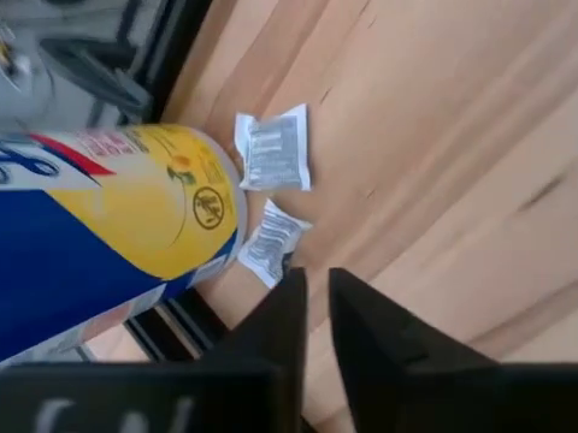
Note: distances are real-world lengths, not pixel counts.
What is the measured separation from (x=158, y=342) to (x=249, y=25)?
0.780 feet

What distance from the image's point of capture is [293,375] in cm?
6.4

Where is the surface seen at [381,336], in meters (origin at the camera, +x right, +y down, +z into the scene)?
(0.016, 0.021, 0.067)

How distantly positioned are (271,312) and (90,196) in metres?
0.120

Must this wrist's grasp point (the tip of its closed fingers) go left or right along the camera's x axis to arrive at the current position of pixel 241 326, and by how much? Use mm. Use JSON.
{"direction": "left", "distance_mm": 17}

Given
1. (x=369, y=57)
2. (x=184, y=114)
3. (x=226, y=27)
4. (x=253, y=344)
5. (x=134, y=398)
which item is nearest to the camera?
(x=134, y=398)

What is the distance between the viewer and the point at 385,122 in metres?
0.194

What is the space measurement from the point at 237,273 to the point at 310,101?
125mm

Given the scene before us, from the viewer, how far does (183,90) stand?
25.4 cm

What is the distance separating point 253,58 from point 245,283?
0.471 ft

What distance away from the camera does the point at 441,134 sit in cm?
18.2

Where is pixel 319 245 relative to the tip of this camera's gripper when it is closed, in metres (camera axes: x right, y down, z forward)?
(0.009, -0.003, 0.121)

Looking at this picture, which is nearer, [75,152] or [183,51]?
[75,152]

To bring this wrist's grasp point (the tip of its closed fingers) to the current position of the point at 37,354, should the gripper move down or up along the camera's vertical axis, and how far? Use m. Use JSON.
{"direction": "down", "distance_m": 0.033}

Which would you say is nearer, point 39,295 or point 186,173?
point 39,295

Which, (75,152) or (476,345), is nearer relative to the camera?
(75,152)

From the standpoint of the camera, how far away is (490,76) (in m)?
0.167

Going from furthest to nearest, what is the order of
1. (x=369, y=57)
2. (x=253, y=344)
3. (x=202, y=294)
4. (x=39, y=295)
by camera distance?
(x=202, y=294) → (x=369, y=57) → (x=39, y=295) → (x=253, y=344)

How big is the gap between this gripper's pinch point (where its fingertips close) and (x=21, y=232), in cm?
10.7

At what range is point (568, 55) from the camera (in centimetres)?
15.2

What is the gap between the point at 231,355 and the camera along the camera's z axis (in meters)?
0.060

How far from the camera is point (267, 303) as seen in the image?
82 millimetres

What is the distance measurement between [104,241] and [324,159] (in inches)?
4.66

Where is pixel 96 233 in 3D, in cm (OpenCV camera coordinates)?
(-7.9, 0.7, 15.9)

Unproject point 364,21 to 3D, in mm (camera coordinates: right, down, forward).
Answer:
(36, -94, 188)

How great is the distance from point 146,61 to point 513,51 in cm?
20.2

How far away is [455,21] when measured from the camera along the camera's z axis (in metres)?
0.169
